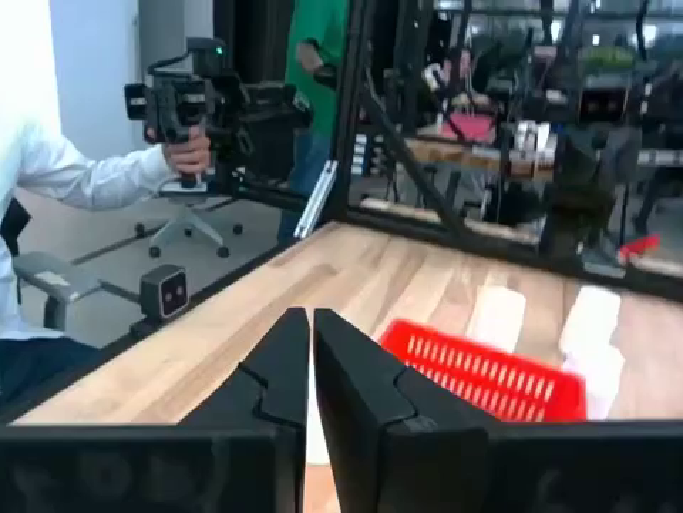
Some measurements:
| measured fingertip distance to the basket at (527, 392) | 335 millimeters |
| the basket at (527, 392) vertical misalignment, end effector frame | down by 176 millimeters |
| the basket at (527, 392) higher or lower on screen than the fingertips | lower |
